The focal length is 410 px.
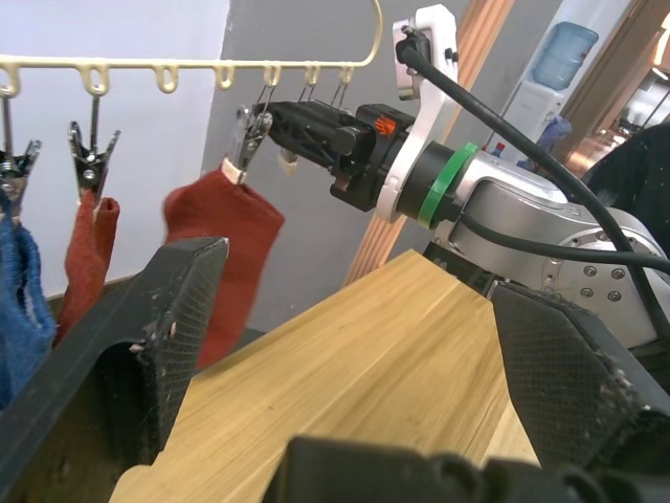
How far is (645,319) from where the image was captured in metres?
0.190

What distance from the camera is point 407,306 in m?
0.529

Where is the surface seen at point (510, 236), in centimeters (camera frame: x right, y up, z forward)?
(9.1, 0.8, 21.2)

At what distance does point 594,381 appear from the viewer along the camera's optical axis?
0.223 ft

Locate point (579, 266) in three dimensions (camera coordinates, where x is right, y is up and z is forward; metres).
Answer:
(0.120, -0.007, 0.199)

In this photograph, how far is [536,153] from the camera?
176mm

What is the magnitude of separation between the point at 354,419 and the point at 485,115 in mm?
292

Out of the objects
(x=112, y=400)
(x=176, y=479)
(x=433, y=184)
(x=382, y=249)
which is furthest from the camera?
(x=382, y=249)

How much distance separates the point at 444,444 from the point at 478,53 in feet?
1.365

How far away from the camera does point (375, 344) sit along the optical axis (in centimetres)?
46.1

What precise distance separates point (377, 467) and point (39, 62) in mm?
204

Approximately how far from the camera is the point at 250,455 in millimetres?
329

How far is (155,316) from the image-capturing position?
64 mm

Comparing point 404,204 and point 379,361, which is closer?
point 404,204

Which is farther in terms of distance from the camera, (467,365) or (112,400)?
(467,365)

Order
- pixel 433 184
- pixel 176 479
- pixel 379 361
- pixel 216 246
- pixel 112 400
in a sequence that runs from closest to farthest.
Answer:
pixel 112 400
pixel 216 246
pixel 433 184
pixel 176 479
pixel 379 361

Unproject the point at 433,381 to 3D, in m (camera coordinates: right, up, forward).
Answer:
(0.104, -0.135, 0.426)

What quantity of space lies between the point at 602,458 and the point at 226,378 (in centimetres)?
36.5

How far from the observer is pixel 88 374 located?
56mm

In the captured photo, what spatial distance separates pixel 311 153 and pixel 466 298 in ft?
1.310

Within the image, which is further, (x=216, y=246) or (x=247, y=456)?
(x=247, y=456)

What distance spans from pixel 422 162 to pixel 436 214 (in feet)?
0.095

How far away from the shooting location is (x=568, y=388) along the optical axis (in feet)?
0.243
